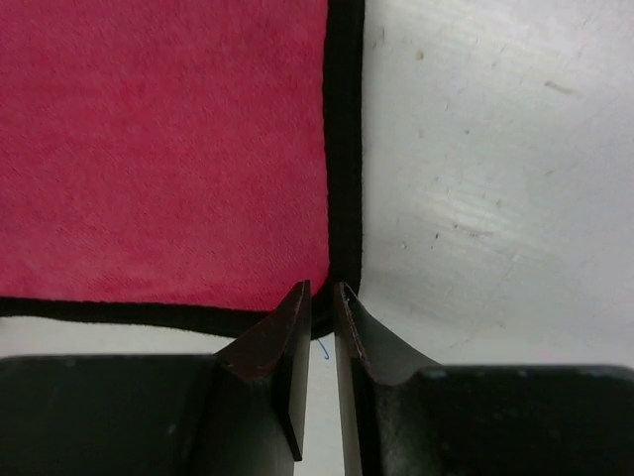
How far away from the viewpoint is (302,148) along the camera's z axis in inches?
5.87

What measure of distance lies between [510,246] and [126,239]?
0.168 meters

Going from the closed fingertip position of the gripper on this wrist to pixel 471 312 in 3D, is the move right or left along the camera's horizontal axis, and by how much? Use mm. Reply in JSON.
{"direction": "right", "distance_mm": 67}

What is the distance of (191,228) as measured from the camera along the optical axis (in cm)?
17.0

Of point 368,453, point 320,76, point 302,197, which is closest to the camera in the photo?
point 368,453

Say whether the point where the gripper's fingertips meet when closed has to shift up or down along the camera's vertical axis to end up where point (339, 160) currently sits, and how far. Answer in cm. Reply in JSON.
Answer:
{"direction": "up", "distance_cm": 4.9}

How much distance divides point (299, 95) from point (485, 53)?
0.065 metres

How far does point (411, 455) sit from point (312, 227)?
0.419ft

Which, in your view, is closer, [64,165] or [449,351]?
[64,165]

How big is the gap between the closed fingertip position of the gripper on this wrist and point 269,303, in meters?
0.043

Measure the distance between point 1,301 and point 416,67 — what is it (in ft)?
0.754

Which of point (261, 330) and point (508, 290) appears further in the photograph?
point (508, 290)

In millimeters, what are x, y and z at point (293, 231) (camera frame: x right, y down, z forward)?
(-13, -5, 164)

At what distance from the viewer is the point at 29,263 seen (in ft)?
0.607

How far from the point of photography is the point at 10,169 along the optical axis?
16.4cm

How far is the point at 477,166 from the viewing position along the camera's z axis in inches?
5.77

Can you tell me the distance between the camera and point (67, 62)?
0.145 metres

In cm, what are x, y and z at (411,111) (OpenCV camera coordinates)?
(3.1, -4.8, 14.1)

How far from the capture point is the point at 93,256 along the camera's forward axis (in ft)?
0.598

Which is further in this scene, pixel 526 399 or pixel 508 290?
pixel 508 290

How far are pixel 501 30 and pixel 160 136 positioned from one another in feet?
0.423

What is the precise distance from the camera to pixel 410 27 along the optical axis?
13.0cm

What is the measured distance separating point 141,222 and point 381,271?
109 millimetres

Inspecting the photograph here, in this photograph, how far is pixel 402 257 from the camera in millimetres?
168

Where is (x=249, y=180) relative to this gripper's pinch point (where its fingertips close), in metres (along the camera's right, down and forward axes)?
(-0.029, -0.043, 0.009)

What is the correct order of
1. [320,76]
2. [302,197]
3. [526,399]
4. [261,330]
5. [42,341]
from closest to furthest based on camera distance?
[526,399]
[261,330]
[320,76]
[302,197]
[42,341]

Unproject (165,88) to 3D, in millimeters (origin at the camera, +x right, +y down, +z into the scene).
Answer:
(-60, -59, 146)
